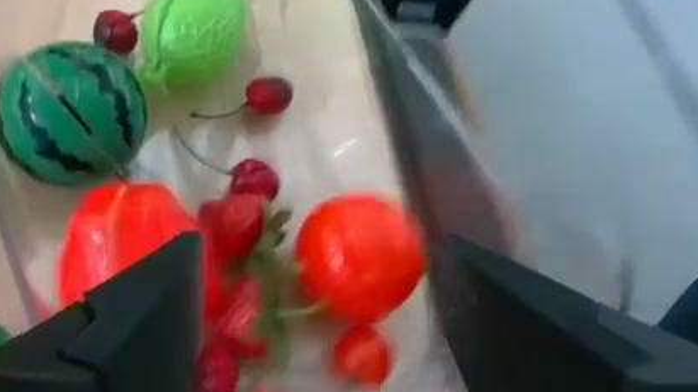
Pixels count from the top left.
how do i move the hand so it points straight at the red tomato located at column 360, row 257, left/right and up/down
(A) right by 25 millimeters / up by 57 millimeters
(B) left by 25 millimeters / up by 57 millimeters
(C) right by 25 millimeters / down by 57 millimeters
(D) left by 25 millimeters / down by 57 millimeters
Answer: (C) right by 25 millimeters / down by 57 millimeters
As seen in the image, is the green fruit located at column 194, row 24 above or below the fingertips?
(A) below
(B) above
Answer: (B) above
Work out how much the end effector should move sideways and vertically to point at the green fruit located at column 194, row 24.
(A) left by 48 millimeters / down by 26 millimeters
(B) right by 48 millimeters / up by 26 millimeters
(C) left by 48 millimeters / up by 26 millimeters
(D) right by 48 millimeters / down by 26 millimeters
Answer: (C) left by 48 millimeters / up by 26 millimeters
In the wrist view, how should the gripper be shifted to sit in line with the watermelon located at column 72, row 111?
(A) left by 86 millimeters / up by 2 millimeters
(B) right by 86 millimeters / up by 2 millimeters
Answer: (A) left by 86 millimeters / up by 2 millimeters
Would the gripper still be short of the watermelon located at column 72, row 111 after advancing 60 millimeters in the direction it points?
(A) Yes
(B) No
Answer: (A) Yes
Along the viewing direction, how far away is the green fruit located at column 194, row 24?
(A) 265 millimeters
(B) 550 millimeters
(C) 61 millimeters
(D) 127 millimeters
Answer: (A) 265 millimeters
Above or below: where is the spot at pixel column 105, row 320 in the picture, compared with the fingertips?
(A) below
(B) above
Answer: (A) below
